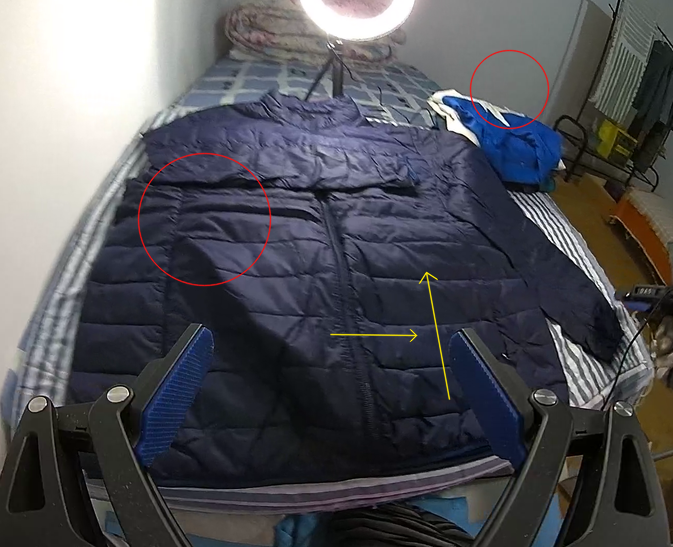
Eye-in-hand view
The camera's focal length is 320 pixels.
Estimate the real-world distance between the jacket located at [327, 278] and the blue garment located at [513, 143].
54.4 centimetres
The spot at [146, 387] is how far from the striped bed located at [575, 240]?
74.3 centimetres
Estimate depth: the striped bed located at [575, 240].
53.9 centimetres
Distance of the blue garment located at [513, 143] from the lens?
58.0 centimetres
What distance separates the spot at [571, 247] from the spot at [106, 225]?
83.2 centimetres
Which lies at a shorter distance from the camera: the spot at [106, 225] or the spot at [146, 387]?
the spot at [146, 387]
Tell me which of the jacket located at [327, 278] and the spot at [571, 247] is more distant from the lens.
the spot at [571, 247]
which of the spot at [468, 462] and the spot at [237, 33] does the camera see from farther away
the spot at [237, 33]
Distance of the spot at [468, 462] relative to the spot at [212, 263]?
35.1 centimetres
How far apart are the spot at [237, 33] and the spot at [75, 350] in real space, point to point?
123.2 centimetres
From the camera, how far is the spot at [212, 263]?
33.9 centimetres
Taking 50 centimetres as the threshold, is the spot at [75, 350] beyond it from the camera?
no
